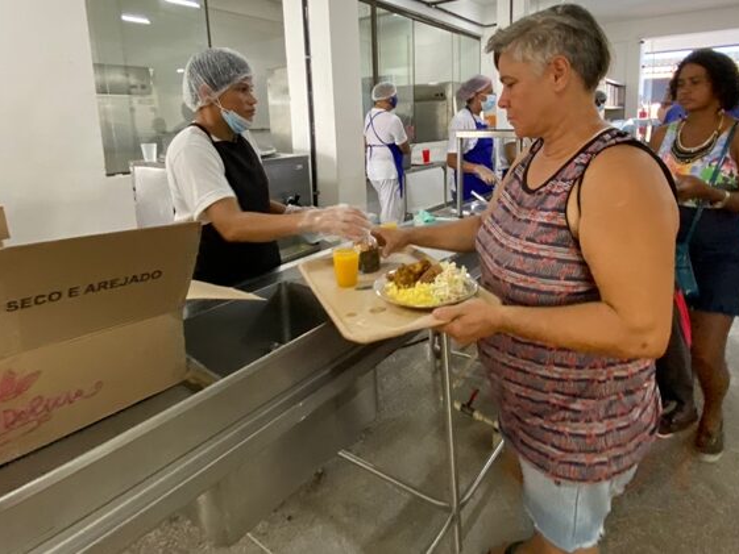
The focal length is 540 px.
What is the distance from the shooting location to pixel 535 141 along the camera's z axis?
1158 millimetres

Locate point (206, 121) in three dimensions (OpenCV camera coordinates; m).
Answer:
(-0.51, -0.49, 1.73)

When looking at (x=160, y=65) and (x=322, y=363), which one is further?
(x=160, y=65)

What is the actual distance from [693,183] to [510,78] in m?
1.09

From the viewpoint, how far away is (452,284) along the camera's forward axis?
1.15 meters

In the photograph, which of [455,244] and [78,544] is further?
[455,244]

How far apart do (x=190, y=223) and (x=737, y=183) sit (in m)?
1.85

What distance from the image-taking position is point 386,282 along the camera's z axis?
4.12 ft

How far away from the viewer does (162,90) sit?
4426 millimetres

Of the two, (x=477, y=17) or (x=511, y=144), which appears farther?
(x=477, y=17)

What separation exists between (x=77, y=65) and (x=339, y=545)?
8.23 ft

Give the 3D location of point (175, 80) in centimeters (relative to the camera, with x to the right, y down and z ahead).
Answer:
(-157, -160, 453)

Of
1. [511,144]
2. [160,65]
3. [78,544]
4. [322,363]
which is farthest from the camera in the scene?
[160,65]

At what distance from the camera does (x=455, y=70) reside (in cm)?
739

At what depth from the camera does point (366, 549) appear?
1747 mm

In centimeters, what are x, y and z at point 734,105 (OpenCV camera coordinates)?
(132, -62, 187)

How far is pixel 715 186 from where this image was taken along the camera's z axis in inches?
72.2

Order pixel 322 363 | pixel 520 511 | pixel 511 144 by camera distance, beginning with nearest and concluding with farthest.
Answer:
pixel 322 363
pixel 520 511
pixel 511 144

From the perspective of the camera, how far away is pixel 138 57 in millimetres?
4298

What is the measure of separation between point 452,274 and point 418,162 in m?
5.18

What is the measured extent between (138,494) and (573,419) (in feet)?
2.50

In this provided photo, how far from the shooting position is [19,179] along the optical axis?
2.62 metres

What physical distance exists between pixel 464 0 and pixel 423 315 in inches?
278
